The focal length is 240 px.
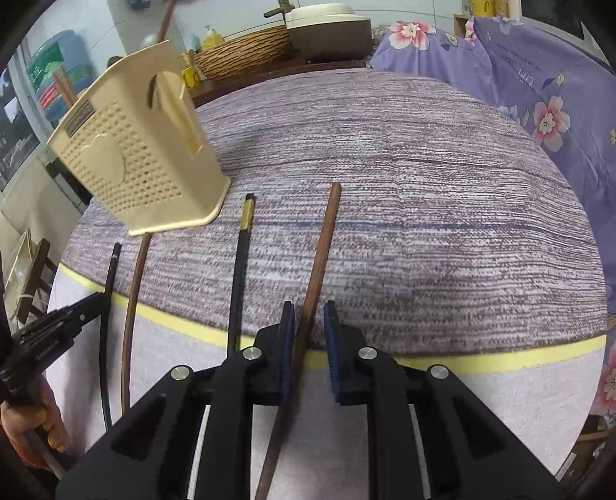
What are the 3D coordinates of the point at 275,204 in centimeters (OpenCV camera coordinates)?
(-2.7, -3.6, 19.0)

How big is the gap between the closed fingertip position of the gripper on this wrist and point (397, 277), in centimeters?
5.5

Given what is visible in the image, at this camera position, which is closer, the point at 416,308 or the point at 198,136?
the point at 416,308

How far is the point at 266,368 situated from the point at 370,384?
34 mm

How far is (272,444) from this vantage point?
91mm

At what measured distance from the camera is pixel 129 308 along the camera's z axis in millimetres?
158

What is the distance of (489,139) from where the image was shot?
187 mm

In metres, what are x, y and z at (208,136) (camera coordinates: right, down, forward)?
(-0.157, -0.175, 0.316)

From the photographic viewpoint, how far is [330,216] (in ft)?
0.555

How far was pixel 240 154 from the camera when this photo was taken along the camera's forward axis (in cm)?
25.3

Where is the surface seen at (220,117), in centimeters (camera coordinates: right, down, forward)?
(-15.9, -23.7, 35.9)

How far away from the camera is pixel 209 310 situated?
146 millimetres

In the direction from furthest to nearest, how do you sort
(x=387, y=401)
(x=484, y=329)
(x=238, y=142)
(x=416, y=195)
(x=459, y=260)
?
(x=238, y=142), (x=416, y=195), (x=459, y=260), (x=484, y=329), (x=387, y=401)

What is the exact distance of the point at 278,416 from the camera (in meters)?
0.101

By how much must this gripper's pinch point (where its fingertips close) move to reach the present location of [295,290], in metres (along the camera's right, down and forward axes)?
(-0.009, -0.011, 0.014)

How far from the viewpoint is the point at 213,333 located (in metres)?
0.136

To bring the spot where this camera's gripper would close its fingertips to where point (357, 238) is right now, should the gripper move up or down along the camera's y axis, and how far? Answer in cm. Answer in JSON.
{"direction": "up", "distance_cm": 4.3}

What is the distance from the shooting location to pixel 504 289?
10.5 centimetres

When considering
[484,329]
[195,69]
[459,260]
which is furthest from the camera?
[195,69]

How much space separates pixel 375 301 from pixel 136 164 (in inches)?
7.62

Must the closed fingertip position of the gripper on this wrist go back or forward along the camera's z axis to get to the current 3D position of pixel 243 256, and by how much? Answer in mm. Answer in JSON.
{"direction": "forward", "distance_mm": 33}

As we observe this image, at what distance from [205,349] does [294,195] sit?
135 mm

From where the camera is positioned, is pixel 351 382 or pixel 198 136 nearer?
pixel 351 382

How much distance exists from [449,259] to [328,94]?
31.6cm

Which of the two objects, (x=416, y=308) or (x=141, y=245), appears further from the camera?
(x=141, y=245)

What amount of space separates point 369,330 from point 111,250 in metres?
0.296

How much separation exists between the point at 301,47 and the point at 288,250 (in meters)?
0.649
